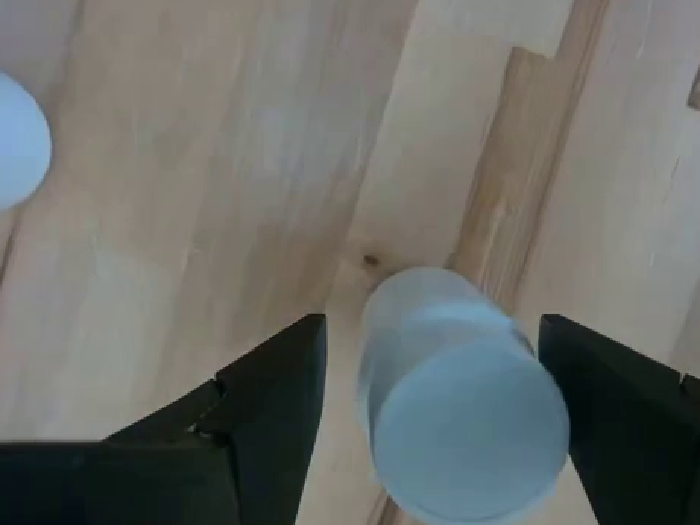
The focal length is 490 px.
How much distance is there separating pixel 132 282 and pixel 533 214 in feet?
0.41

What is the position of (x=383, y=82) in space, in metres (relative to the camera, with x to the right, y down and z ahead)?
(0.010, -0.053, 0.143)

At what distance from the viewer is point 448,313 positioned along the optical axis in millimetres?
97

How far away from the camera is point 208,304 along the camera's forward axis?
15.5 cm

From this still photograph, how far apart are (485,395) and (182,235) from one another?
0.10 m

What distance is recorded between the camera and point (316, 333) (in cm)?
9.5

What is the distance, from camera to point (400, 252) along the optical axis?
0.15 meters

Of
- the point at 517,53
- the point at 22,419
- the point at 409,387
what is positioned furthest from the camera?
the point at 22,419

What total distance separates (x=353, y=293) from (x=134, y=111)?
82mm

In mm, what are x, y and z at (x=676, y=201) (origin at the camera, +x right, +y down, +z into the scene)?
(103, -19, 145)

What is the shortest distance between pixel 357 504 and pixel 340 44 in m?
0.14

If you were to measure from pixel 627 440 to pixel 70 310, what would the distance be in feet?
0.50

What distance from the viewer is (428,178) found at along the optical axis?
147 mm

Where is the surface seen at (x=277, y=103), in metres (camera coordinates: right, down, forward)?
(-0.021, -0.046, 0.145)

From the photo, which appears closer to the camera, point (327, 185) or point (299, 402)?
point (299, 402)

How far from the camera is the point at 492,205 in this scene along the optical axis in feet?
0.48

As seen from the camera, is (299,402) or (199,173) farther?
(199,173)

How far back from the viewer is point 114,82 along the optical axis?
0.15 meters

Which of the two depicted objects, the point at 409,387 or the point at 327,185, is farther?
the point at 327,185

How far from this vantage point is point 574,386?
0.09 meters

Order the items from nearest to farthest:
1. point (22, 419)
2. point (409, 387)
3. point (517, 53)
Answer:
point (409, 387) → point (517, 53) → point (22, 419)

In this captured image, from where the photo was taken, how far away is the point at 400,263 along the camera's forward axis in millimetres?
151

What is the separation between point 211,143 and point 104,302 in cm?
5.8
